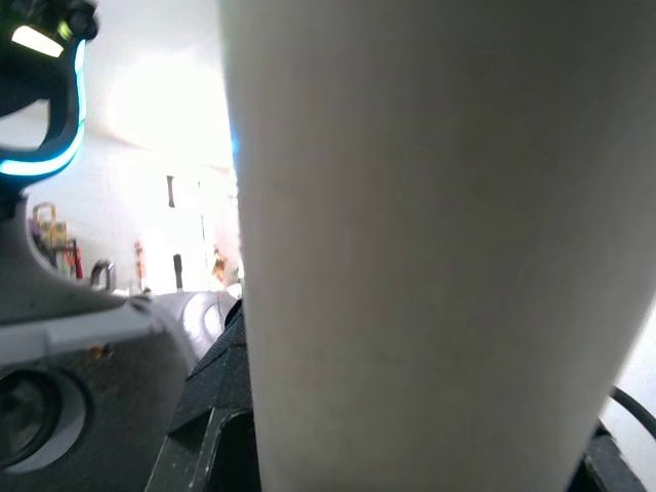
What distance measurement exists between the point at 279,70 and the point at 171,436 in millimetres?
55

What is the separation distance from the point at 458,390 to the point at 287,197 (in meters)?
0.03

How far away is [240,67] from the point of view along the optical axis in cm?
4.5

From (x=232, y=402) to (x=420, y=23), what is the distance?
0.06 m

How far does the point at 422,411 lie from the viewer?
0.167ft

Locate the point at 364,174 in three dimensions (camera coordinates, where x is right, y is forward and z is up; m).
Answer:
(0.004, 0.042, 0.007)

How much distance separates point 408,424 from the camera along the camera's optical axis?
2.04 inches

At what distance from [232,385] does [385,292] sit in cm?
3.6

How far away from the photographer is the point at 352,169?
0.04 m

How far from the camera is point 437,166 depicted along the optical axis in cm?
4.0

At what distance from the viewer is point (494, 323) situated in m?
0.04

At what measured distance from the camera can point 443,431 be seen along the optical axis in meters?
0.05

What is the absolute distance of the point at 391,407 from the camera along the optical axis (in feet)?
0.17

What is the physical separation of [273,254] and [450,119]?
2.5 cm

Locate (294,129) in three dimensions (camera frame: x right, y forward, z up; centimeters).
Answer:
(-0.4, 4.4, 1.2)

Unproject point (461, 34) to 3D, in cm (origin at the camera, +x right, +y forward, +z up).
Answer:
(1.2, 3.6, 1.8)

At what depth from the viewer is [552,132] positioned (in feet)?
0.12
